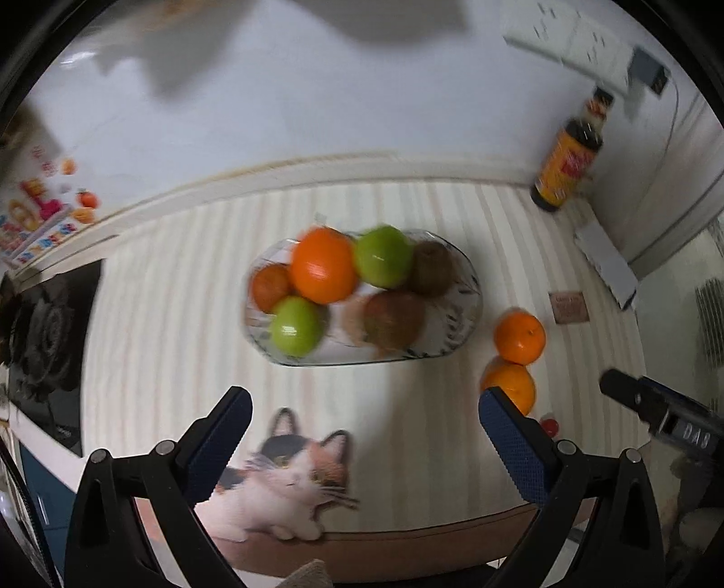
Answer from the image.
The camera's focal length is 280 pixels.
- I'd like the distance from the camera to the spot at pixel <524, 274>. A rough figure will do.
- 0.34 m
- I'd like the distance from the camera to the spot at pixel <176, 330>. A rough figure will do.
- 0.32 m
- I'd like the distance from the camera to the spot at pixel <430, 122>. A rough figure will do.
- 0.31 m
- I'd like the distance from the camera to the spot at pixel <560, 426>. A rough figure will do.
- 0.26 m
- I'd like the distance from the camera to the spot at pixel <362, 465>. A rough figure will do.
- 0.26 m
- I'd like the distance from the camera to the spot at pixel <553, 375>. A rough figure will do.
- 0.29 m
